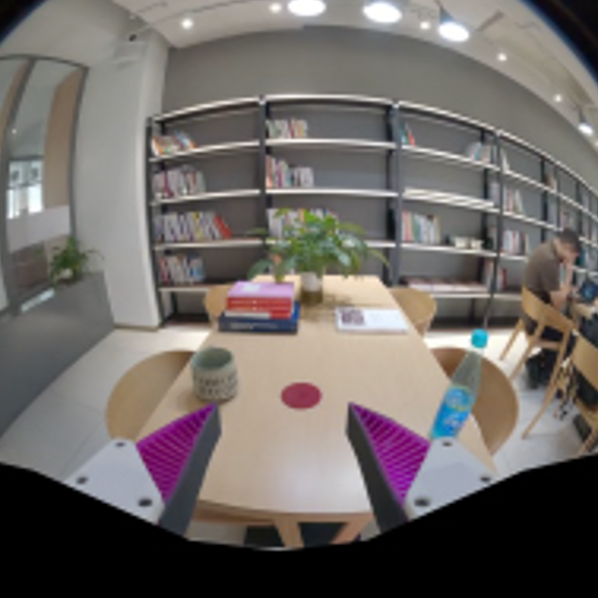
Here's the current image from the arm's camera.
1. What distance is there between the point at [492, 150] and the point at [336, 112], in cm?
156.6 centimeters.
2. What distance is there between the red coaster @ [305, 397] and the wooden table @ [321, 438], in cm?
12.2 centimeters.
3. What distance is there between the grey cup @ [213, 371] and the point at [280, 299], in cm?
37.5 centimeters.
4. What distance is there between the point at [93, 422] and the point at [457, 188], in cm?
347.4 centimeters.
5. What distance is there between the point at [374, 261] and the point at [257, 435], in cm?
225.2 centimeters.
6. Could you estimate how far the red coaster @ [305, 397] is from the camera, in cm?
57.6 centimeters.
